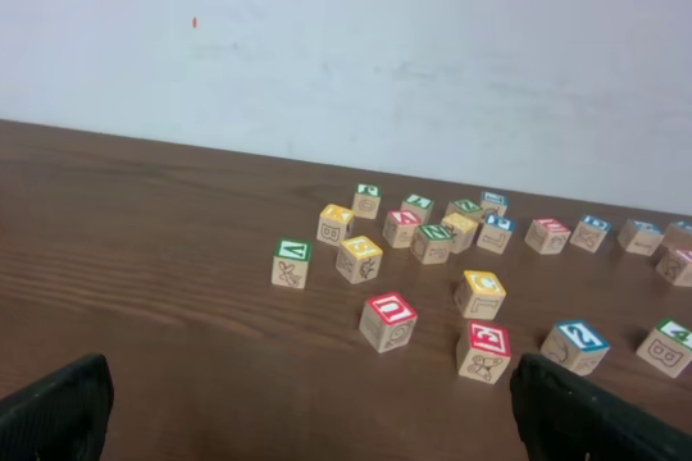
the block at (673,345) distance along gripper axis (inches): 7.3
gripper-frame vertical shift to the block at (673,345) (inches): 6.1 down
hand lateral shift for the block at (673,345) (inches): 11.5 right
